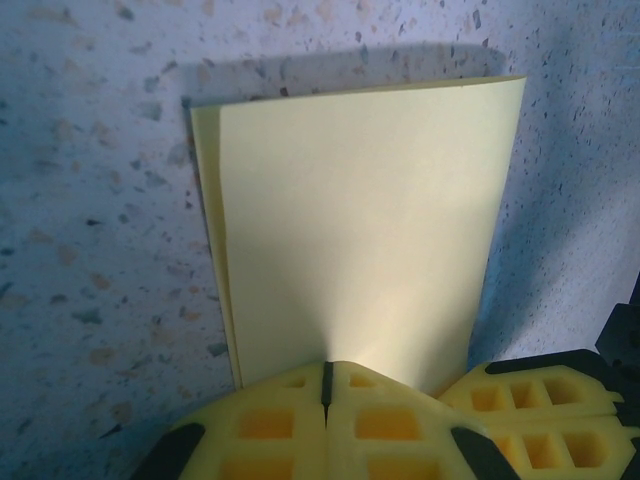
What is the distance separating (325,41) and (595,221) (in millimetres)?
249

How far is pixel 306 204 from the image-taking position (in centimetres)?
7.3

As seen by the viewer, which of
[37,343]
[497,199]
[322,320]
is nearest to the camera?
[37,343]

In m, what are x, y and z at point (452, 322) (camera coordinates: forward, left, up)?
(0.133, -0.045, -0.028)

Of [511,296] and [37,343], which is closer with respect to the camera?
[37,343]

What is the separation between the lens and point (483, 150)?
0.11 meters

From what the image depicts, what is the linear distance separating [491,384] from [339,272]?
86 mm

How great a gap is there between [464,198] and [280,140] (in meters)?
0.07

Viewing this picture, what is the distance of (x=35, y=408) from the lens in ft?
0.17

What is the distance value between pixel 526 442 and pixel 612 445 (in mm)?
21

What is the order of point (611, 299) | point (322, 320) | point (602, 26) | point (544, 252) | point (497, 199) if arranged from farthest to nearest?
point (611, 299)
point (544, 252)
point (602, 26)
point (497, 199)
point (322, 320)

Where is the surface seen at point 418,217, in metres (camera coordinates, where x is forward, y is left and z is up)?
(0.098, -0.025, 0.006)

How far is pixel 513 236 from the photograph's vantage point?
0.15m

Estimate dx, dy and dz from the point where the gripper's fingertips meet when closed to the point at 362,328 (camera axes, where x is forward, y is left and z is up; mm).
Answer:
(4, -9, 12)

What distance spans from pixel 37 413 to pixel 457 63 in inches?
4.25

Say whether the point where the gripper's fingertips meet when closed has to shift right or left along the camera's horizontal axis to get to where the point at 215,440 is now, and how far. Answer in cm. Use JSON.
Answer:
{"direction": "left", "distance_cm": 1.7}

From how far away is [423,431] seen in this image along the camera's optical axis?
6.2 cm

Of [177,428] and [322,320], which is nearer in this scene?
[177,428]

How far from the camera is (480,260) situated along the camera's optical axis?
13.4cm

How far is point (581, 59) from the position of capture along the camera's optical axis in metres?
0.15

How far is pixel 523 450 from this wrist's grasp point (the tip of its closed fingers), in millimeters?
68

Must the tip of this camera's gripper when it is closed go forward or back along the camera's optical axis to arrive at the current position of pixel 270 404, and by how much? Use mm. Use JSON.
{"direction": "back", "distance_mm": 22}

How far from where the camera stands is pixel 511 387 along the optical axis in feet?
0.43

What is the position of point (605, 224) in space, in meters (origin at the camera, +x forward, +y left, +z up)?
(0.267, -0.198, 0.010)

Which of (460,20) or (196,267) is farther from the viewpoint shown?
(460,20)

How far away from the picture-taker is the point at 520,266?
0.17 m

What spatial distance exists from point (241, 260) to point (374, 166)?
35 mm
